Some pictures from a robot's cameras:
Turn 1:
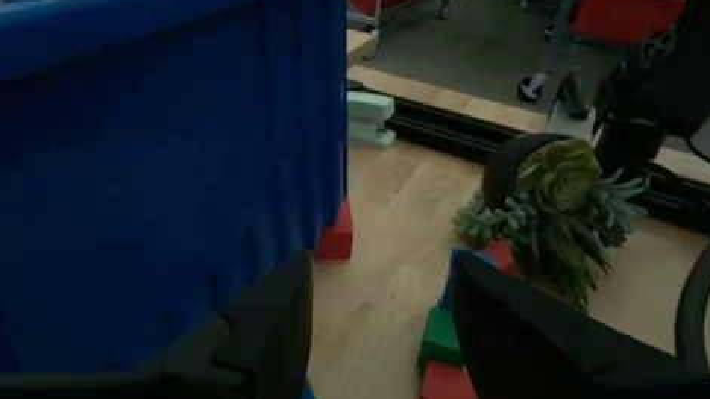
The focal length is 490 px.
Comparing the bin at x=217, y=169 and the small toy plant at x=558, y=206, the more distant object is the small toy plant.
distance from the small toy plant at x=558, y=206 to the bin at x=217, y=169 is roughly 11.0 inches
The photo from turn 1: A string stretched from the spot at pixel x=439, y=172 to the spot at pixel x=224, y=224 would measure 13.7 inches.
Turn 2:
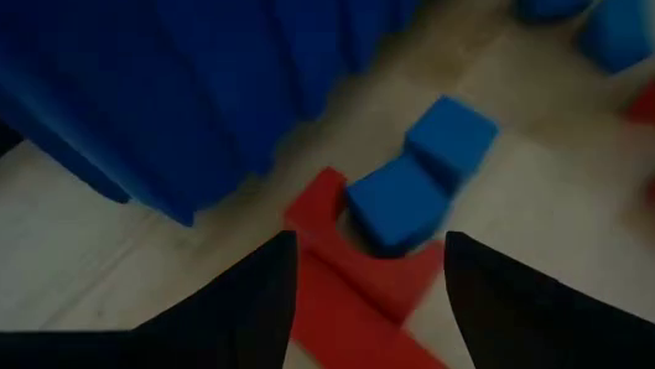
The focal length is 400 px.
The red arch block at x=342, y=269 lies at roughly 5.6 inches from the camera.
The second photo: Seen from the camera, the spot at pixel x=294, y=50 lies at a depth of 5.4 inches.
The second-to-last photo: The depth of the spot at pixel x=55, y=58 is 4.8 inches.
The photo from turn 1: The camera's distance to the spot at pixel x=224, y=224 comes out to 9.0 inches.
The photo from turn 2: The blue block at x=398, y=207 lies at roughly 5.9 inches from the camera.
